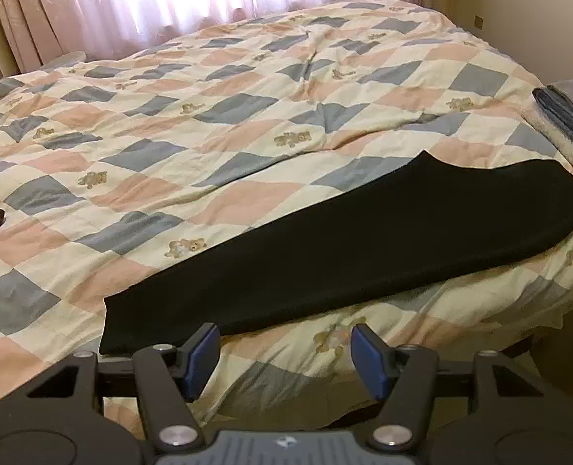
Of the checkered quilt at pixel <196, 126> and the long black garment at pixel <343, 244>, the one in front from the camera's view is the long black garment.
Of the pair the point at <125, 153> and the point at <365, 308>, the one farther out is the point at <125, 153>.
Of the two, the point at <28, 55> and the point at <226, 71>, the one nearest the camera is the point at <226, 71>.
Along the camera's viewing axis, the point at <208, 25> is 187 cm out.
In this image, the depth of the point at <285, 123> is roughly 82 cm.
